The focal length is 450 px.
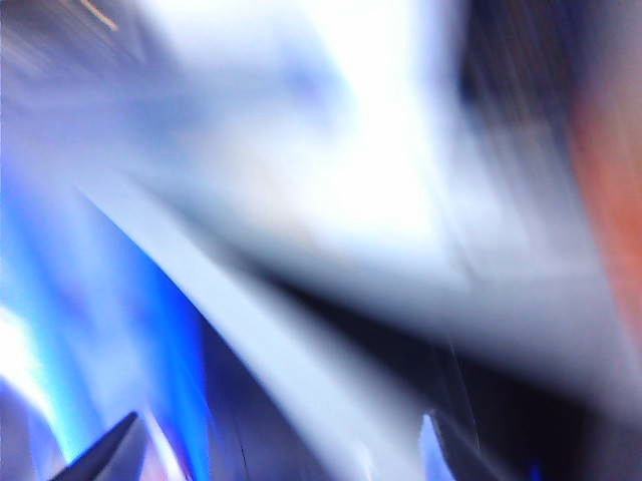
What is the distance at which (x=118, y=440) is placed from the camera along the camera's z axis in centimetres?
8.5
